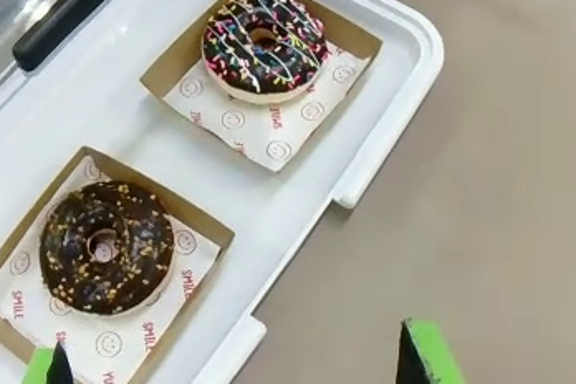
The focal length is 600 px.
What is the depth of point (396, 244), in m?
0.413
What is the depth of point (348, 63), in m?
0.451
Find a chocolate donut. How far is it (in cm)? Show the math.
Location: (120, 209)
Edge pixels: (106, 182), (106, 315)
Span in the image = 315 - 182 = 133 px
Real span: about 8.8 cm
Depth = focal length * real span / span in the image = 600 * 8.8 / 133 = 39.7 cm
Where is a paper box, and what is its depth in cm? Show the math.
Location: (267, 134)
Edge pixels: (195, 20), (334, 113)
Span in the image = sqrt((334 - 195)^2 + (113 - 20)^2) = 167 px
Real span: about 13.0 cm
Depth = focal length * real span / span in the image = 600 * 13.0 / 167 = 46.7 cm
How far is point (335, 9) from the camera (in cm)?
47.9
